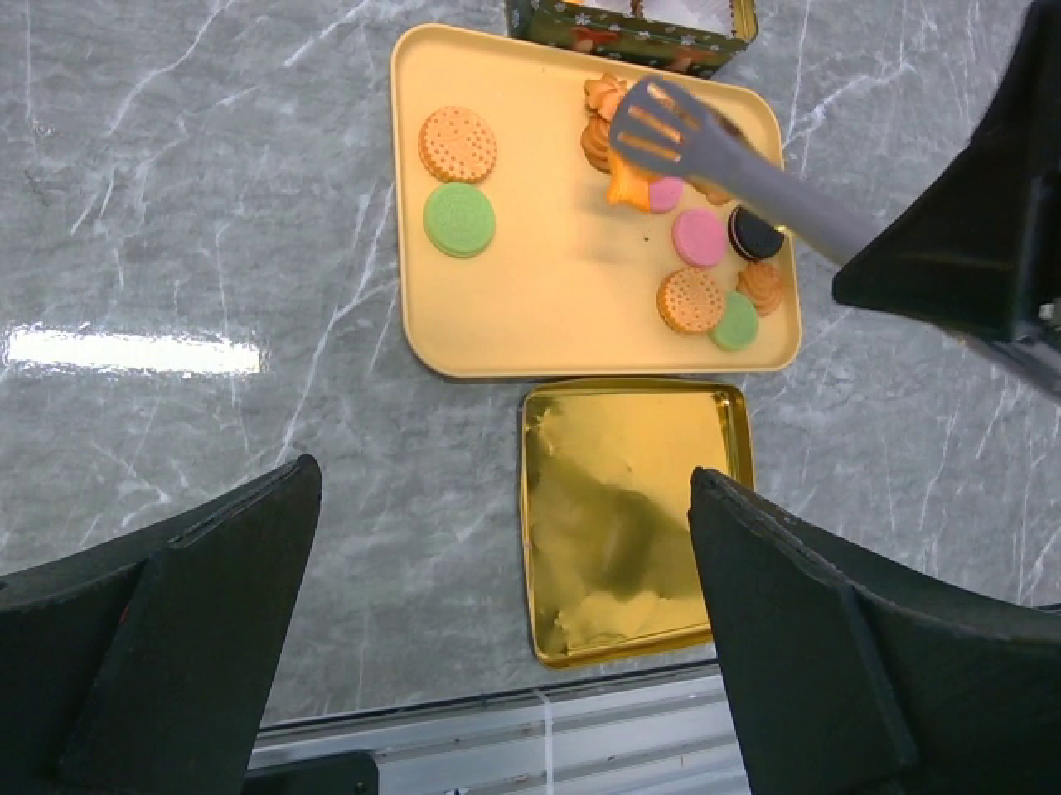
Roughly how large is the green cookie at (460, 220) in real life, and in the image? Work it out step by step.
Real size ≈ 4.4 cm
Edges: (433, 193), (485, 246)
Apparent size = √((485 − 433)² + (246 − 193)²) = 74 px
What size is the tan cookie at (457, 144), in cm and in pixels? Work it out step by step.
Real size ≈ 4.8 cm
Edges: (418, 141), (496, 147)
Apparent size = √((496 − 418)² + (147 − 141)²) = 78 px
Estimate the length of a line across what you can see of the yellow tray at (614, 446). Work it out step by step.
Real size ≈ 17.9 cm
Edges: (630, 380), (646, 651)
Apparent size = √((646 − 630)² + (651 − 380)²) = 271 px
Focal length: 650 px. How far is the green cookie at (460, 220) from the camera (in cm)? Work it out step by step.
Distance = focal length × real size ÷ apparent size = 650 × 4.4 ÷ 74 = 38.6 cm
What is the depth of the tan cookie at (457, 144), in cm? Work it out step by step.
Distance = focal length × real size ÷ apparent size = 650 × 4.8 ÷ 78 = 40.0 cm
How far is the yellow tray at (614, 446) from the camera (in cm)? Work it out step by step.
Distance = focal length × real size ÷ apparent size = 650 × 17.9 ÷ 271 = 42.9 cm
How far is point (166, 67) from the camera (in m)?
0.34
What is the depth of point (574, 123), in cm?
44.2
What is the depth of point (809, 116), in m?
0.54
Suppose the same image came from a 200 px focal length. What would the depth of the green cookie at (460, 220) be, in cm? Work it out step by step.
Distance = focal length × real size ÷ apparent size = 200 × 4.4 ÷ 74 = 11.9 cm
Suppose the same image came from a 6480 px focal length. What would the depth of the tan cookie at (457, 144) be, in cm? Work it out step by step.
Distance = focal length × real size ÷ apparent size = 6480 × 4.8 ÷ 78 = 398.8 cm
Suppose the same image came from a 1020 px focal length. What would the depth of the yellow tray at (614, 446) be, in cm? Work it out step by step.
Distance = focal length × real size ÷ apparent size = 1020 × 17.9 ÷ 271 = 67.4 cm
